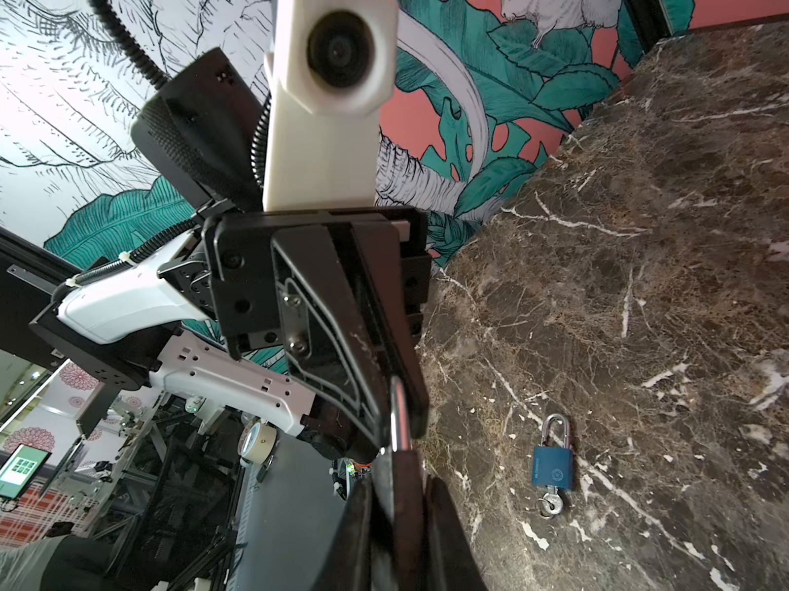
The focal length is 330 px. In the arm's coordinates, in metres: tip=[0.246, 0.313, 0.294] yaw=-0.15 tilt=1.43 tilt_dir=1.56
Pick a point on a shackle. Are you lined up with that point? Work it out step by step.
Shackle: pixel (399, 419)
Where the gripper would land if lowered straight down: (390, 495)
Gap right in the image ≈ 0.016 m
Gap up in the image ≈ 0.009 m
Image right, in the arm's axes = (cos(yaw), sin(yaw)) = (cos(-0.15), sin(-0.15)) = (0.989, -0.149)
Image up, in the arm's axes = (-sin(yaw), cos(yaw)) = (0.149, 0.989)
Move = gap right × image right + gap up × image up = 0.016 × (0.989, -0.149) + 0.009 × (0.149, 0.989) = (0.017, 0.007) m
New position = tip + move = (0.246, 0.313) + (0.017, 0.007) = (0.263, 0.320) m
Distance to move = √(0.017² + 0.007²) = 0.018 m
Lined up (within 0.02 m)? 0.018 < 0.02, so yes
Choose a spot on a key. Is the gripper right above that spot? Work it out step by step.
Key: pixel (550, 504)
Where the gripper would land if lowered straight down: (390, 495)
Gap right in the image ≈ -0.047 m (as if seen from straight overhead; perspective puts the point's pixel right of the landing spot)
Gap up in the image ≈ 0.096 m (as if seen from straight overhead; perspective puts the point's pixel below the landing spot)
Image right, in the arm's axes = (cos(yaw), sin(yaw)) = (cos(-0.15), sin(-0.15)) = (0.989, -0.149)
Image up, in the arm's axes = (-sin(yaw), cos(yaw)) = (0.149, 0.989)
Move = gap right × image right + gap up × image up = -0.047 × (0.989, -0.149) + 0.096 × (0.149, 0.989) = (-0.032, 0.102) m
New position = tip + move = (0.246, 0.313) + (-0.032, 0.102) = (0.214, 0.415) m
Distance to move = √((-0.032)² + 0.102²) = 0.107 m
Lined up (within 0.02 m)? 0.107 ≥ 0.02, so no
